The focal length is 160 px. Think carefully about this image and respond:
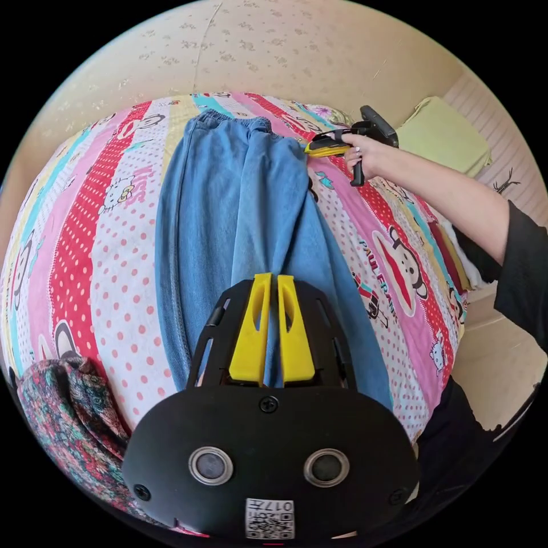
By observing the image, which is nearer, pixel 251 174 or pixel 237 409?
pixel 237 409

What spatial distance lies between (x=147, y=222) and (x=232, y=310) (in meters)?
0.158

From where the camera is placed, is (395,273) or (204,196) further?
(395,273)

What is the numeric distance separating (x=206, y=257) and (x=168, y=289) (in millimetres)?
48

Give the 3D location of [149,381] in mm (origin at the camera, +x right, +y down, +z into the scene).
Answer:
(-110, 88, 97)

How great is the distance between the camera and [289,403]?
0.046 metres

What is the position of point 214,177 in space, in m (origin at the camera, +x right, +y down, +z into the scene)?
(-0.084, -0.141, 0.188)

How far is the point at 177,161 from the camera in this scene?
0.598ft

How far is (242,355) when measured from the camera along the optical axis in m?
0.068

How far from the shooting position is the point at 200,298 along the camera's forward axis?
0.445ft

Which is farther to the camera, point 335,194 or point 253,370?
point 335,194

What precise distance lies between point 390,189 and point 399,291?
452 millimetres

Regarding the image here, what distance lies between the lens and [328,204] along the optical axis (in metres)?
0.266

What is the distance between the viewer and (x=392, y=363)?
0.191 m

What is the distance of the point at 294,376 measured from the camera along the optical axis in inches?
2.41

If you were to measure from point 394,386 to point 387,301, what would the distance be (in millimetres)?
142

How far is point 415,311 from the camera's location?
0.252 meters
